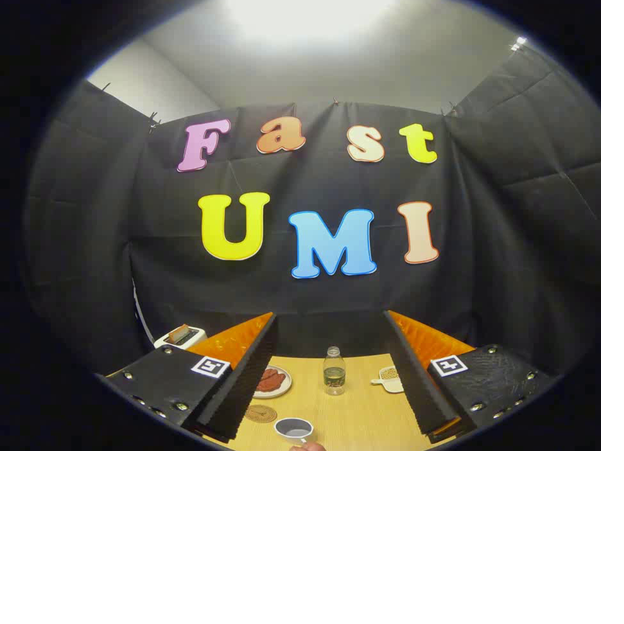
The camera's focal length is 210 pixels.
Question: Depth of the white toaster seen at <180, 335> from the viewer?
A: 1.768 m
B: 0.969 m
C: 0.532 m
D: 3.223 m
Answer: C

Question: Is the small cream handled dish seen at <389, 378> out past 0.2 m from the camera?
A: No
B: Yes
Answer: B

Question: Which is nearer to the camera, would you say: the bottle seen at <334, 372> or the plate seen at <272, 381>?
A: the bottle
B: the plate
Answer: A

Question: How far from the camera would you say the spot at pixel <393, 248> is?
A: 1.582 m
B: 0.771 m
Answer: B

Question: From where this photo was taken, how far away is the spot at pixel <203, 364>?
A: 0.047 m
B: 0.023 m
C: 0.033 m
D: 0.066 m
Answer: D

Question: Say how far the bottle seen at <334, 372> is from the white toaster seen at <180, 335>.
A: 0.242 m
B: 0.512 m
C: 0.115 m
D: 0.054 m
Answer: B

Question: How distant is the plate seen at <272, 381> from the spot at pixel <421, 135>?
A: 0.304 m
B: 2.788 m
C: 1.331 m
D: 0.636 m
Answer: C

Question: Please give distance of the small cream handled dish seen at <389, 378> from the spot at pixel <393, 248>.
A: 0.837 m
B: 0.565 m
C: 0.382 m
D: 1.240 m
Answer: B

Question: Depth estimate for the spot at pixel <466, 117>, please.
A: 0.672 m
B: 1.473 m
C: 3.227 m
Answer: A

